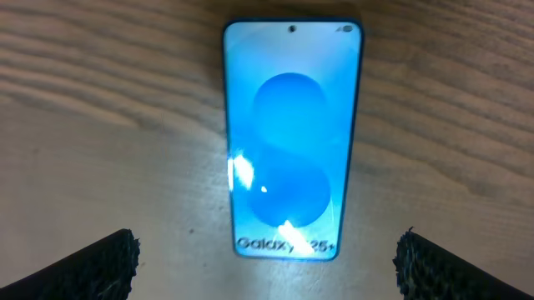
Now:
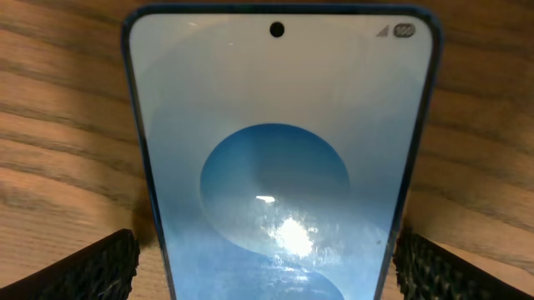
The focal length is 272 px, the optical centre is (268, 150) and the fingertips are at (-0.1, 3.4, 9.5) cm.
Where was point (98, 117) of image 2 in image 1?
[200, 75]
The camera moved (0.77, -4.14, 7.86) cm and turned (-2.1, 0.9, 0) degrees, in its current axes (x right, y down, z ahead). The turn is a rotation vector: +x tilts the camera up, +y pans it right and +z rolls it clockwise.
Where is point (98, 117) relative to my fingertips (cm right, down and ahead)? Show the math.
Match in image 1: (200, 75)
Lens distortion: small
With the camera's turn undone = (200, 75) rotated by (2.1, -0.9, 0) degrees = (195, 64)
Shift in x = 195 - 98 = 97 px
Pixels from centre = 195 - 268 = -73 px
Depth = (focal length * move right - pixels from centre * move ahead) / shift = (272 * 0.77 - (-73) * 7.86) / 97 = (209.44 - (-573.78)) / 97 = 783.22 / 97 = 8.1 cm
Right of the camera = (x - centre x) * depth / focal length = (98 - 268) * 8.1 / 272 = -5.1 cm
Down from the camera = (y - centre y) * depth / focal length = (117 - 150) * 8.1 / 272 = -1.0 cm
From the fingertips = (right, down, depth) - fingertips = (-5.1, -1.0, 8.1) - (-0.1, 3.4, 9.5) = (-5.0, -4.4, -1.4) cm
Between the fingers? no
